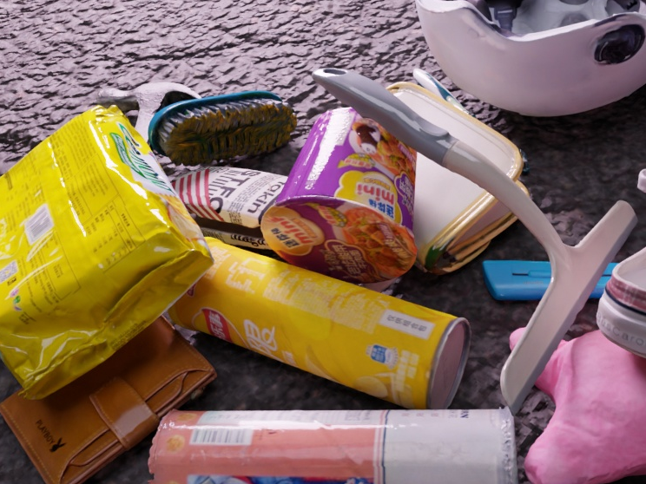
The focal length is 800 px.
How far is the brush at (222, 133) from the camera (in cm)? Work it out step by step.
Edge pixels: (148, 139), (296, 117)
Physical size parallel to the image plane ~ 14.0 cm
Size in pixels = sqrt((296 - 148)**2 + (139 - 117)**2) = 150 px
Distance = focal length * physical size / size in pixels = 800 * 14.0 / 150 = 74.7 cm
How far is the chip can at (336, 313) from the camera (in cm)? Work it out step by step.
Edge pixels: (191, 288), (463, 374)
Physical size parallel to the image plane ~ 20.3 cm
Size in pixels = sqrt((463 - 191)**2 + (374 - 288)**2) = 285 px
Distance = focal length * physical size / size in pixels = 800 * 20.3 / 285 = 57.0 cm
